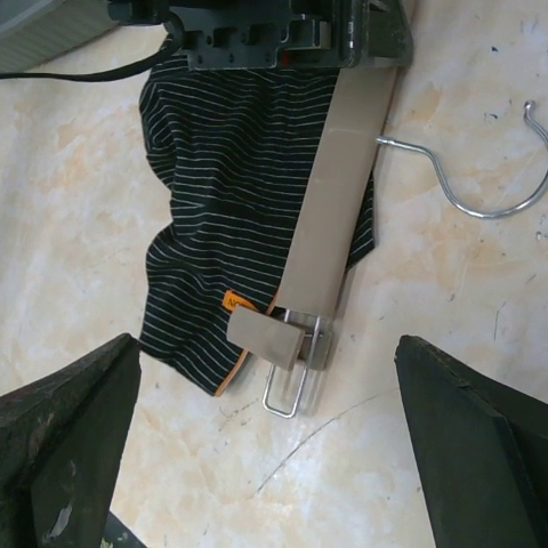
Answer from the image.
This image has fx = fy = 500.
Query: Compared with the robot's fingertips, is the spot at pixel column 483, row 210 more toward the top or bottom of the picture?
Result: Top.
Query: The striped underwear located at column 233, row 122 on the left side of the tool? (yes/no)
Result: Yes.
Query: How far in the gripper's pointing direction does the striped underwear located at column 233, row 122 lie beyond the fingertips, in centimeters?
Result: Approximately 17.4cm.
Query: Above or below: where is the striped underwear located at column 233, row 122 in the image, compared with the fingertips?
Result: Above.
